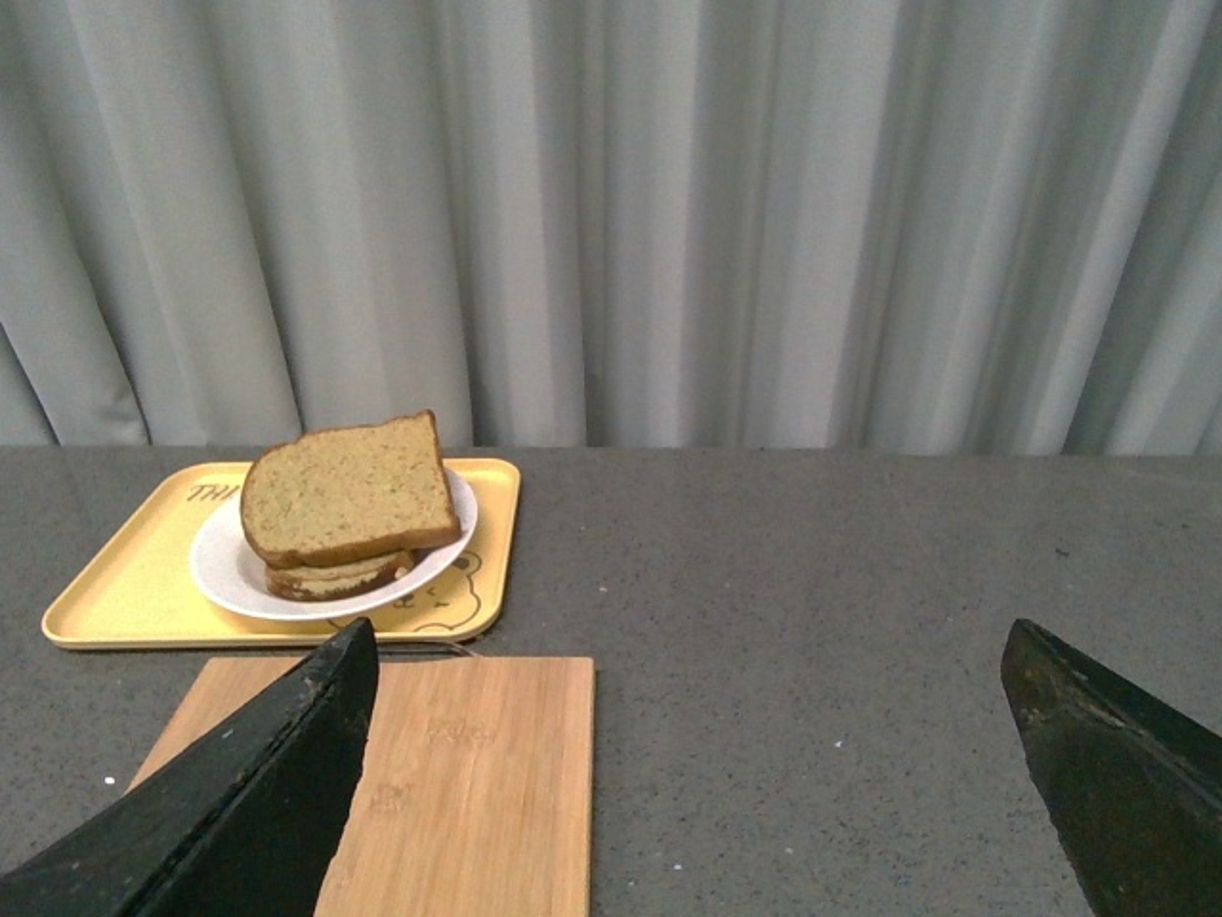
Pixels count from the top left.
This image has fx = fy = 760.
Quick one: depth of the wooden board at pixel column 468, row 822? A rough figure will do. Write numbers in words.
fourteen inches
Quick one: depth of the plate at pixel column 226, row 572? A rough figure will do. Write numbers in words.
twenty inches
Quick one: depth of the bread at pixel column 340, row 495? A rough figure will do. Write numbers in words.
twenty inches
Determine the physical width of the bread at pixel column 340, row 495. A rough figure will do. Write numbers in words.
five inches
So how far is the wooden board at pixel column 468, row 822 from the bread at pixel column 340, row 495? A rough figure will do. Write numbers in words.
nine inches
